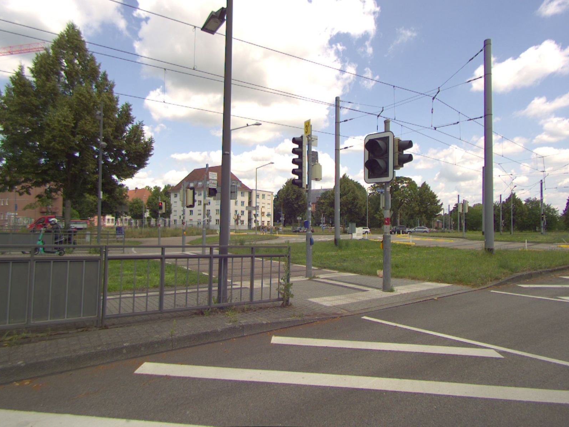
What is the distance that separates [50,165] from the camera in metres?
23.3

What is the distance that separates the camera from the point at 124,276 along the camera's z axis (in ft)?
27.2

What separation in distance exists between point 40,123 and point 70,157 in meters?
3.01

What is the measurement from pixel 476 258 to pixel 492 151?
5185 mm

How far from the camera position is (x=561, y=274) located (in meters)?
9.67

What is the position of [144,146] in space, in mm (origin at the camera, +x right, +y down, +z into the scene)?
(-10264, -4760, 25264)

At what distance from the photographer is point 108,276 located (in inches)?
333

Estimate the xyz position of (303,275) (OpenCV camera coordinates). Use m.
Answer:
(0.50, 1.56, 9.25)

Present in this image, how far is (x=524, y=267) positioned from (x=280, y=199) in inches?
2782

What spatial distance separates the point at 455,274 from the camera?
881 cm

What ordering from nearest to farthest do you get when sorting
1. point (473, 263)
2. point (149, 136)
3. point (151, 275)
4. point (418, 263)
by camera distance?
1. point (151, 275)
2. point (473, 263)
3. point (418, 263)
4. point (149, 136)

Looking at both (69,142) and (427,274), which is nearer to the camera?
(427,274)

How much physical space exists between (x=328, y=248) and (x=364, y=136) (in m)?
10.9

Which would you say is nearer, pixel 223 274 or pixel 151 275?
pixel 151 275

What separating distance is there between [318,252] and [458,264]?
6.32 meters

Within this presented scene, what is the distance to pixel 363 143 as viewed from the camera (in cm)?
739

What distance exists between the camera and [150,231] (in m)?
37.2

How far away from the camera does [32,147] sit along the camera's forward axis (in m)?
22.3

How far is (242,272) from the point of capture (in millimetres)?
9635

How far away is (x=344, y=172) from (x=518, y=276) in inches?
2690

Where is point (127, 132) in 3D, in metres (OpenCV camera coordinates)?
(-11.69, -5.80, 25.52)

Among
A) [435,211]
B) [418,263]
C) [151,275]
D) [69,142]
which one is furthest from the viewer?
[435,211]
